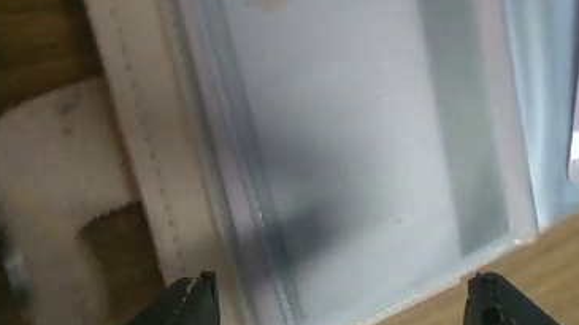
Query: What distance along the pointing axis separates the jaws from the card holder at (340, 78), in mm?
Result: roughly 34 millimetres
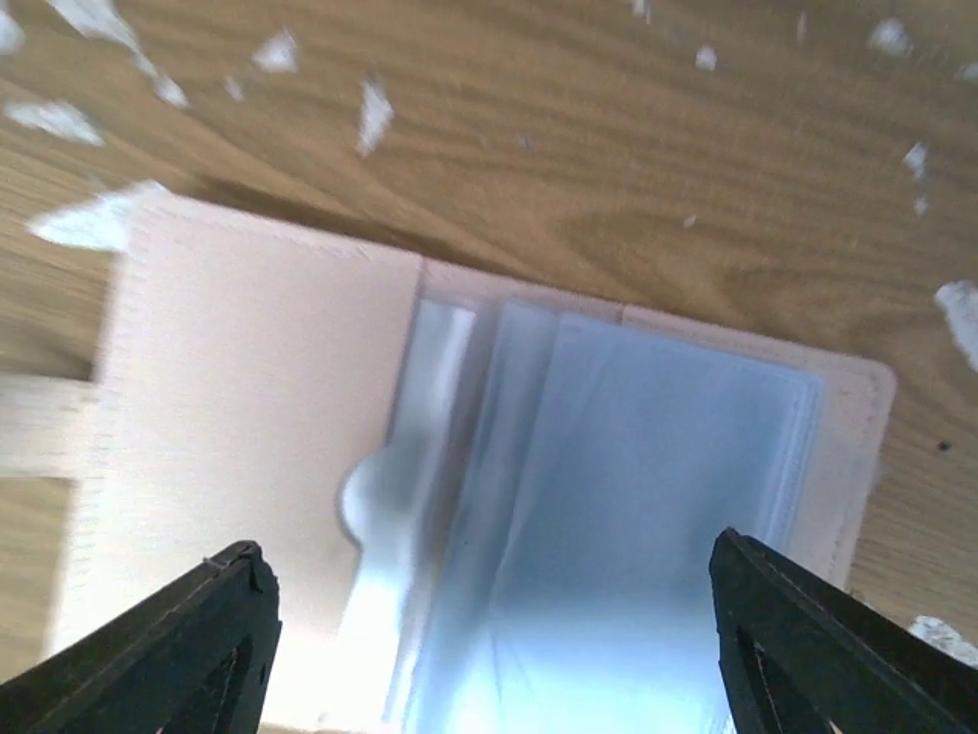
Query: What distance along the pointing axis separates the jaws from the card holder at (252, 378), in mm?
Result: roughly 45 millimetres
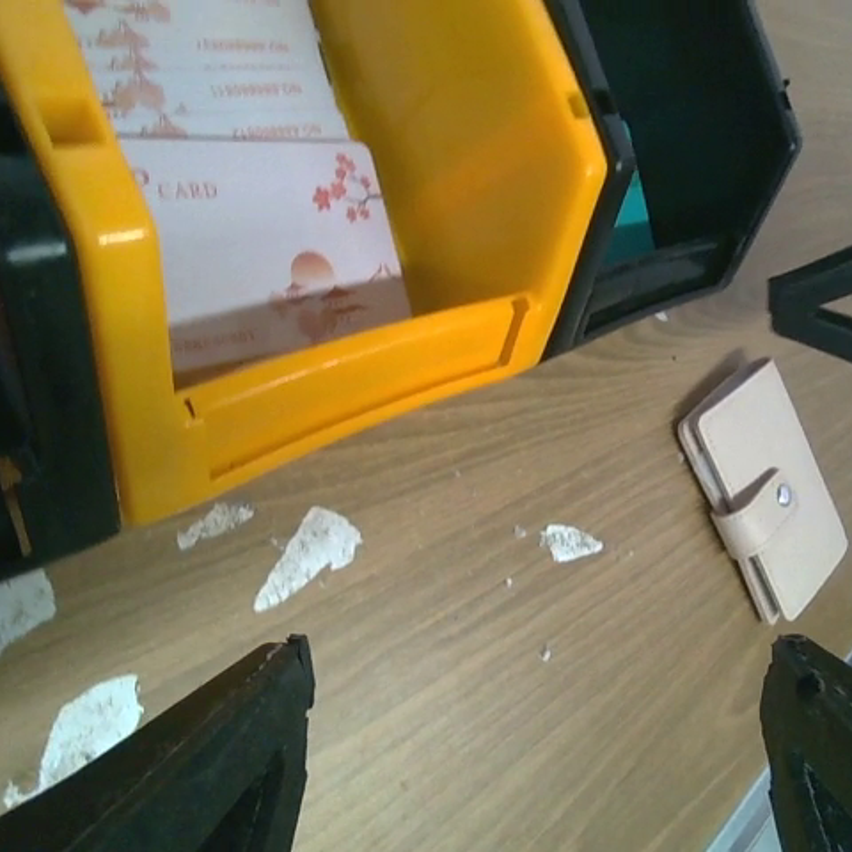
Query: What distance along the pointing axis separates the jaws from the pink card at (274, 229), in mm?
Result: roughly 117 millimetres
